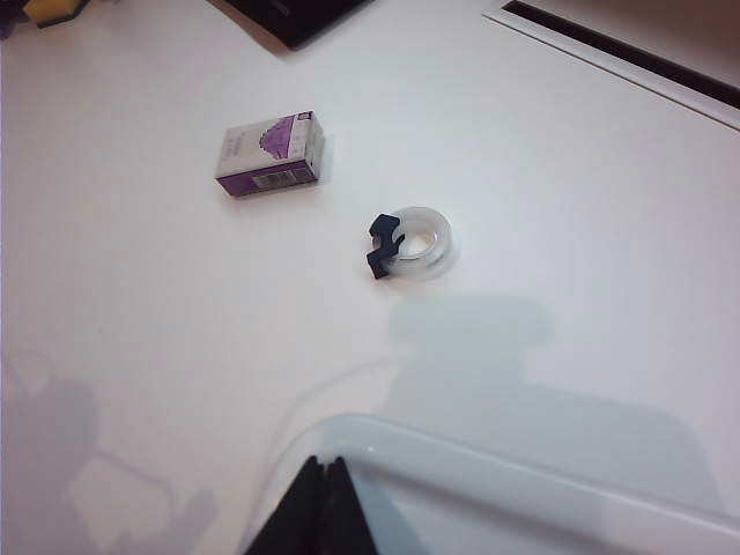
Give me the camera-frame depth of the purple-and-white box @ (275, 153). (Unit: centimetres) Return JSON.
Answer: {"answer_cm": 39.0}
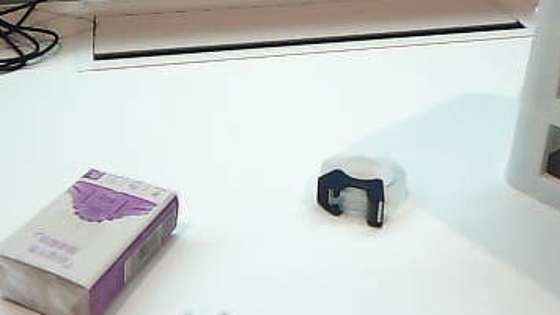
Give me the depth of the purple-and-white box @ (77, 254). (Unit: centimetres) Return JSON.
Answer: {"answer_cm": 32.2}
